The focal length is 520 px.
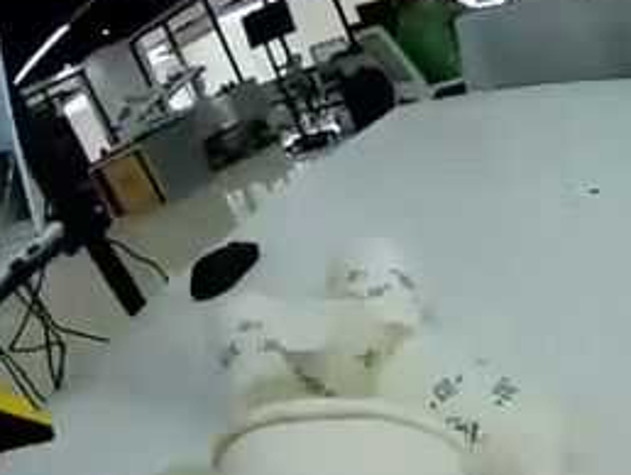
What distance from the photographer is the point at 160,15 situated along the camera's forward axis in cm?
539.7

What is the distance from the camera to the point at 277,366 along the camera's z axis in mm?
317

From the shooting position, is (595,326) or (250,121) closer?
(595,326)

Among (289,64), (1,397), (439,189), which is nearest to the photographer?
(1,397)

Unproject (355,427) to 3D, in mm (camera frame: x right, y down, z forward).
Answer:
(8, 38, 99)

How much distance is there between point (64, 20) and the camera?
4793mm

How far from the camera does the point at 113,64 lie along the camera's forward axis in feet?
18.181

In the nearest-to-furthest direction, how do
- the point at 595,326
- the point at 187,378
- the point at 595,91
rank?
the point at 595,326 → the point at 187,378 → the point at 595,91

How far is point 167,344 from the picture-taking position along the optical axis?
20.60 inches

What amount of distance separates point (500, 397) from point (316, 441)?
5.78 inches

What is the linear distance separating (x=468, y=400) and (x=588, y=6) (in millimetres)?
1007

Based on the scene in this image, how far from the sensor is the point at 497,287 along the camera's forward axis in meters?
0.394

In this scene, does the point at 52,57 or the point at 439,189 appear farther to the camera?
the point at 52,57

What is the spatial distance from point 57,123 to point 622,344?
20.247ft

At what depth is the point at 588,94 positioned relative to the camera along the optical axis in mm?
844

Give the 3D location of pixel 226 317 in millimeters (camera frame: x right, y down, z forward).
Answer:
(-65, 57, 366)

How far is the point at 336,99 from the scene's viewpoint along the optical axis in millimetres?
4703

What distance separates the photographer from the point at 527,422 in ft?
0.661

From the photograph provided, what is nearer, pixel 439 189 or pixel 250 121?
pixel 439 189

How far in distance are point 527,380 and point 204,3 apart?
229.44 inches

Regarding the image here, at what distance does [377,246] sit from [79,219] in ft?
1.586

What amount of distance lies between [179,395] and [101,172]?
16.441 feet

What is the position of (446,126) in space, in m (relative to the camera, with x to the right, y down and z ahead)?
(0.234, -0.211, 0.910)
